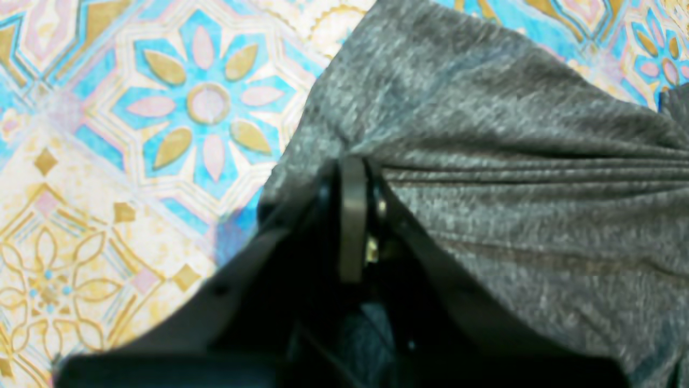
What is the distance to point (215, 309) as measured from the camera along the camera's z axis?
2.26 inches

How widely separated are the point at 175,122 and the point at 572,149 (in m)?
0.196

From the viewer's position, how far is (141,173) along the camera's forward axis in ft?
0.427

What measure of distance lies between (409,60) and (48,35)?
171 mm

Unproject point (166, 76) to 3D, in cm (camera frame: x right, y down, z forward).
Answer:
(-8.7, -5.7, 13.7)

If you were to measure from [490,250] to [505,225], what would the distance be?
0.015m

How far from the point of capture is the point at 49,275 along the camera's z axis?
121 mm

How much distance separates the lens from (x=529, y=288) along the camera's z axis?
142mm

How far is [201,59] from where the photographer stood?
0.458 ft

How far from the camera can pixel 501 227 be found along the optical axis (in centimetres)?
14.4

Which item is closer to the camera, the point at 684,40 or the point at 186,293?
the point at 186,293

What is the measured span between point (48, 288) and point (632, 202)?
0.920 ft

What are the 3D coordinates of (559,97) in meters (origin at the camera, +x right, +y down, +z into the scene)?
(0.110, -0.053, 0.154)

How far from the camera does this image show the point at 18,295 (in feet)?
0.388

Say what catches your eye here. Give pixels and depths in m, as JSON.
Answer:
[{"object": "t-shirt", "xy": [511, 161], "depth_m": 0.146}]

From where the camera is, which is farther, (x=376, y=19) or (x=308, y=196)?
(x=376, y=19)

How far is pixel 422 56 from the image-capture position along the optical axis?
152 millimetres

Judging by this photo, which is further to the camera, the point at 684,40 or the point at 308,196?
the point at 684,40
